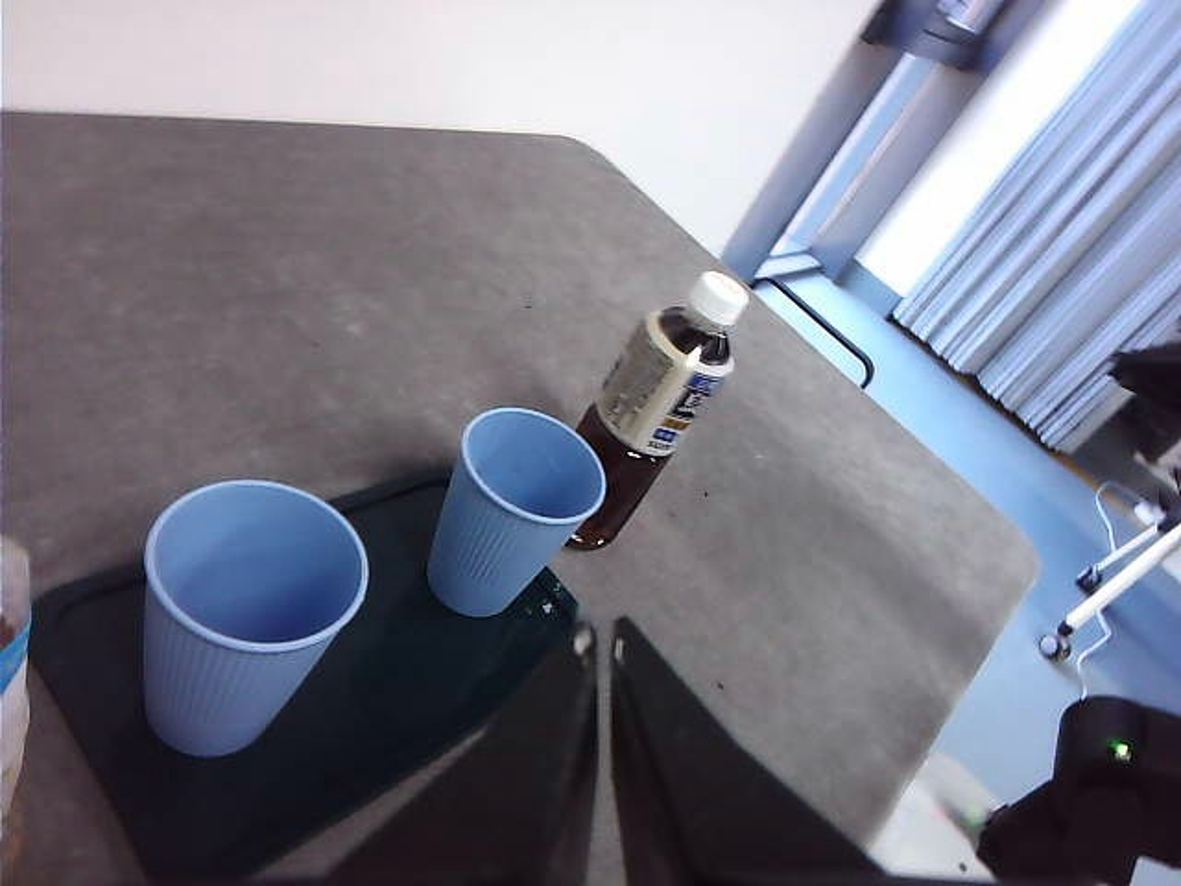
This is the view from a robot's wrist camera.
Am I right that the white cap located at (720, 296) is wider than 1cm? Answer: yep
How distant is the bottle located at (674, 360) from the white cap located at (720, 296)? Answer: about 4.6cm
